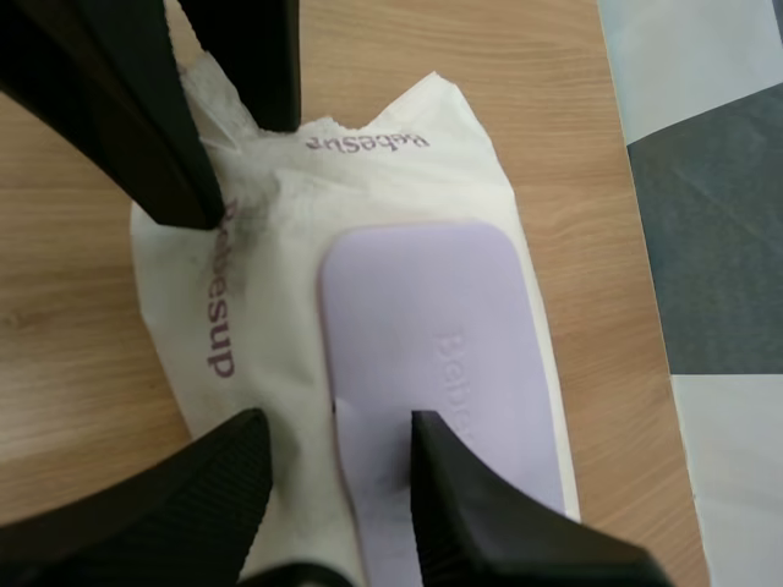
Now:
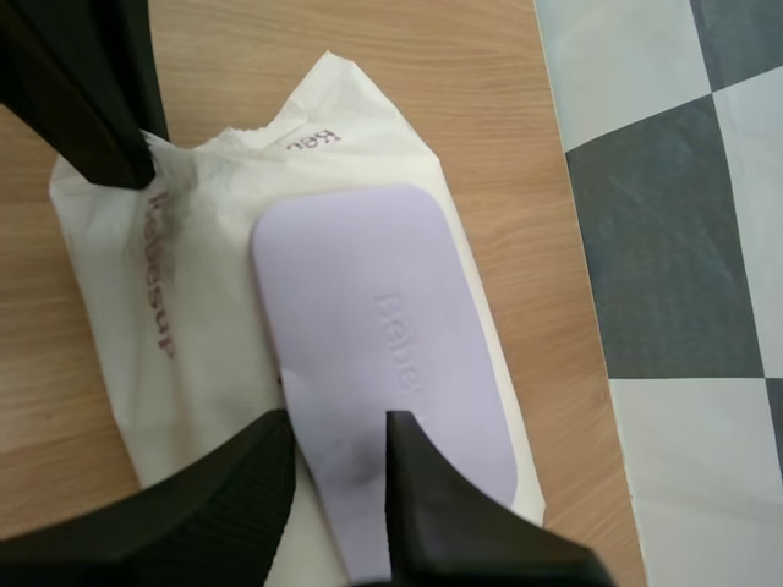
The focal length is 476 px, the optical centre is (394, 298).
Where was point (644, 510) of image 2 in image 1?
[707, 511]
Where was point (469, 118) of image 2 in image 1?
[533, 110]
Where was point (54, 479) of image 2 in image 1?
[155, 443]
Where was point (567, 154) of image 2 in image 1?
[629, 147]
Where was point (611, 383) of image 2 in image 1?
[673, 379]
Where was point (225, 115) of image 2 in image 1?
[307, 105]
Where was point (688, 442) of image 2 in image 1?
[758, 440]
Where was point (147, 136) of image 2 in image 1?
moved
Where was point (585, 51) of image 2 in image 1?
[650, 43]
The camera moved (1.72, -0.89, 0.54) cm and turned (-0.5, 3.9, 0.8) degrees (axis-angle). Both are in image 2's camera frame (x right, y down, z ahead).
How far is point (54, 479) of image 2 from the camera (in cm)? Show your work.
In image 1: (155, 443)
Lens distortion: small
Without the rotation = (155, 443) rotated by (0.5, -3.9, -0.8) degrees = (116, 447)
Shift in x = 116 − 54 = 62 px
Pixels from centre = 116 − 394 = -278 px
Depth = (focal length × move right − pixels from centre × move ahead) ÷ shift = (476 × 1.72 − (-278) × 0.54) ÷ 62 = (818.72 − (-150.12)) ÷ 62 = 968.84 ÷ 62 = 15.6 cm
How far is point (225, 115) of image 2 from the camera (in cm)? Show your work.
In image 1: (307, 105)
Lens distortion: small
Without the rotation = (307, 105) rotated by (0.5, -3.9, -0.8) degrees = (270, 99)
Shift in x = 270 − 225 = 45 px
Pixels from centre = 270 − 394 = -124 px
Depth = (focal length × move right − pixels from centre × move ahead) ÷ shift = (476 × 1.72 − (-124) × 0.54) ÷ 45 = (818.72 − (-66.96)) ÷ 45 = 885.68 ÷ 45 = 19.7 cm
